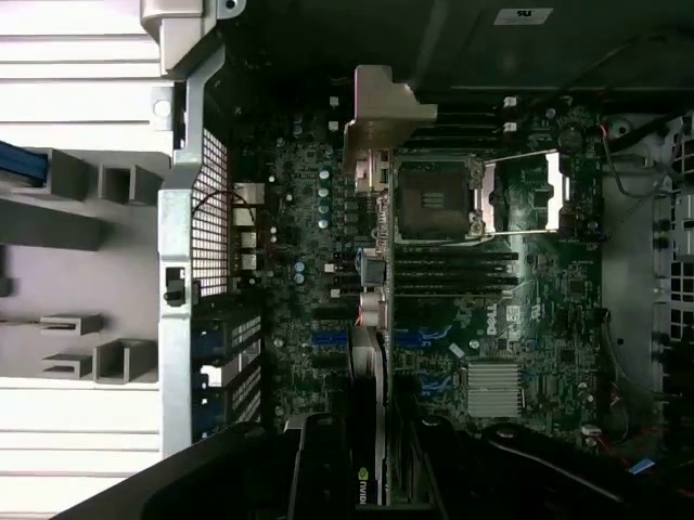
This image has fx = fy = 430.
> For this image, determine the depth of pixel (x=287, y=337). Use a full sentence.
The camera is separated from pixel (x=287, y=337) by 36.3 centimeters.
> How far away does pixel (x=692, y=187) sit from the point where this was shot? Use a full sentence.
Pixel (x=692, y=187) has a depth from the camera of 34.1 centimeters.
> Quick one: depth of pixel (x=579, y=252)? Use a full sentence.
Pixel (x=579, y=252) sits 35.6 centimeters from the camera.
